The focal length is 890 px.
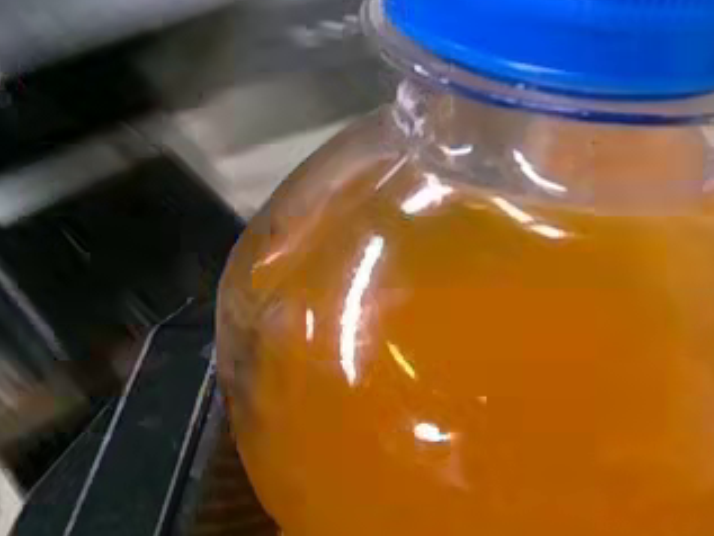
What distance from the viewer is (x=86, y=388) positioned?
0.12 meters

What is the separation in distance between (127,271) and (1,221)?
0.70 inches

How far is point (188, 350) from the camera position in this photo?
77 mm

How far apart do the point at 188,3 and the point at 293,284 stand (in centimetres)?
4.3

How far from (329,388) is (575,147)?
24 millimetres

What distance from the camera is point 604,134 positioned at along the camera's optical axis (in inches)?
2.30

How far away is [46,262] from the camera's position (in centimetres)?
12.5

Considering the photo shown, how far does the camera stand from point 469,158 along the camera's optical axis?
6.4 centimetres

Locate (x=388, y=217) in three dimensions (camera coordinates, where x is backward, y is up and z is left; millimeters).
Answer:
(-66, 4, -2)

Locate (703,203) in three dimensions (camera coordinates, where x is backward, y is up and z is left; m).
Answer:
(-0.063, 0.005, -0.025)

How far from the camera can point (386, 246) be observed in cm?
6.5

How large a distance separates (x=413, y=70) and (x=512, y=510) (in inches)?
1.25

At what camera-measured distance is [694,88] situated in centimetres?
5.6

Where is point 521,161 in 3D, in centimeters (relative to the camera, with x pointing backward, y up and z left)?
(-6.2, 0.8, -1.2)

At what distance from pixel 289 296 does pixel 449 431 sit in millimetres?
16

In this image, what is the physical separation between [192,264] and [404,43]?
0.08 m

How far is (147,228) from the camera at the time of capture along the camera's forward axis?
0.14 m

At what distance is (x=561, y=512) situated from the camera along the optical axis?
6.2 centimetres
